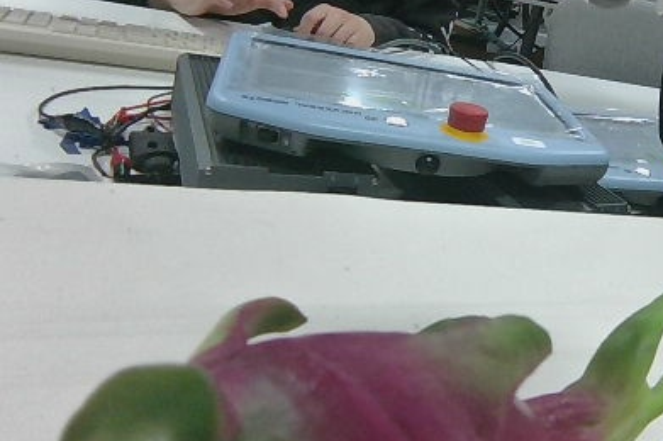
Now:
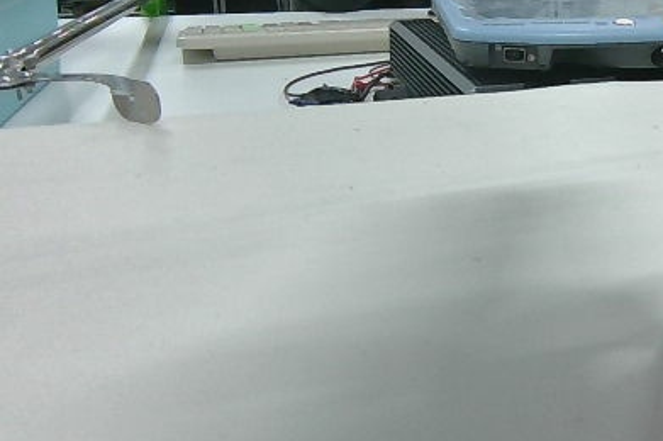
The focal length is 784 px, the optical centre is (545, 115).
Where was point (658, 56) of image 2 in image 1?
[423, 164]
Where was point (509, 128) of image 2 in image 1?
[182, 244]
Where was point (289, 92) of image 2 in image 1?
[43, 110]
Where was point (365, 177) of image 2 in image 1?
out of view
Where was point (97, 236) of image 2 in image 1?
out of view
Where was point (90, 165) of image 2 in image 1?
out of view
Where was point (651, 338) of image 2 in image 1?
out of view
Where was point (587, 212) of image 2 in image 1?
hidden
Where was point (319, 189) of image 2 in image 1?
out of view
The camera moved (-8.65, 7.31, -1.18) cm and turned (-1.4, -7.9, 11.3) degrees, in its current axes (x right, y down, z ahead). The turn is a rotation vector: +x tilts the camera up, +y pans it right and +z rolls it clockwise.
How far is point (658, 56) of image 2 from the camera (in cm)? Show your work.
In image 1: (423, 164)
Lens distortion: small
Without the rotation = (423, 164) rotated by (1.4, 7.9, -11.3) degrees = (541, 157)
Shift in x = 541 - 658 = -117 px
Pixels from centre = 541 - 545 = -4 px
Depth = (focal length × move right - pixels from centre × move ahead) / shift = (784 × (-8.65) - (-4) × (-1.18)) / (-117) = (-6781.6 - 4.72) / (-117) = -6786.32 / (-117) = 58.0 cm
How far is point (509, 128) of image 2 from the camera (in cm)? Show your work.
In image 1: (182, 244)
Lens distortion: small
Without the rotation = (182, 244) rotated by (1.4, 7.9, -11.3) degrees = (335, 273)
Shift in x = 335 - 509 = -174 px
Pixels from centre = 335 - 545 = -210 px
Depth = (focal length × move right - pixels from centre × move ahead) / shift = (784 × (-8.65) - (-210) × (-1.18)) / (-174) = (-6781.6 - 247.8) / (-174) = -7029.4 / (-174) = 40.4 cm
